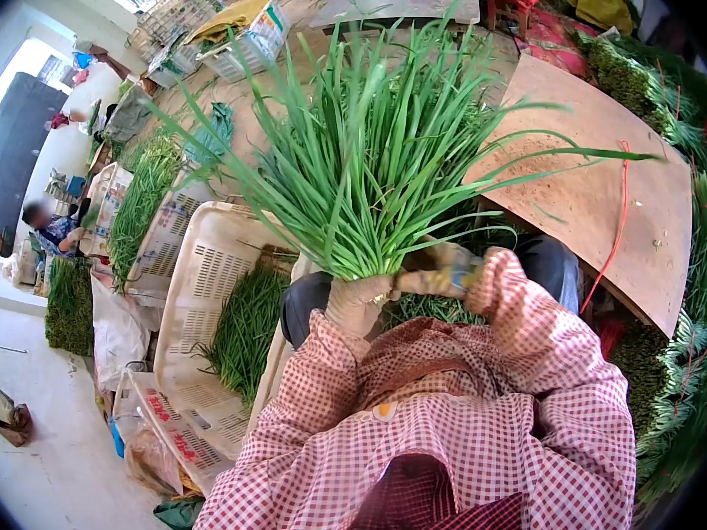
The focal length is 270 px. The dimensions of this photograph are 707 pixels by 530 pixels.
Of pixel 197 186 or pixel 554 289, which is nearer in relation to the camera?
pixel 554 289

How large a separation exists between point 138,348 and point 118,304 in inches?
12.51

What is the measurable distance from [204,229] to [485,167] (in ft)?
2.690

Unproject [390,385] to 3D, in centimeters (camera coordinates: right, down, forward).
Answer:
(5.2, 16.6, 34.6)

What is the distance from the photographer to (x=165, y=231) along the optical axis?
3.040ft

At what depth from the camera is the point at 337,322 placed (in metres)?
0.340

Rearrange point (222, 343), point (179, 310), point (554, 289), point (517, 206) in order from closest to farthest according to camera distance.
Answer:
point (554, 289) < point (517, 206) < point (179, 310) < point (222, 343)

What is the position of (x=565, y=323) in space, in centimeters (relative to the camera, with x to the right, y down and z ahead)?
(25.2, 7.0, 24.2)

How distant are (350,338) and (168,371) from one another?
810 mm

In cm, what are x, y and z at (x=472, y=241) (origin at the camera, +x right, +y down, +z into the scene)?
(36.5, -6.9, 77.5)

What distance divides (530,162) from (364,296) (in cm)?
40.1

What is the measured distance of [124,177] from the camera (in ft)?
4.202

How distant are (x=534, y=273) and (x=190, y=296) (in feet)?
3.122

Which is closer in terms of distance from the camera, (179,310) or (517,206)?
(517,206)

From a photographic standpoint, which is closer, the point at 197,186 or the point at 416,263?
the point at 416,263

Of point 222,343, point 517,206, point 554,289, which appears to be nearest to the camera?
point 554,289

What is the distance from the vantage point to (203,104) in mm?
1474

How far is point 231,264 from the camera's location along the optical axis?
948mm

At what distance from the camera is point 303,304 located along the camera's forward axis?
472 mm

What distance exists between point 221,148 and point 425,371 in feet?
4.668

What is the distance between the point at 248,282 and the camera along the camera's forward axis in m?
0.980

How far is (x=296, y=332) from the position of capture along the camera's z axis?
0.471 metres

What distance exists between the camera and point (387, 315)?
2.756 feet
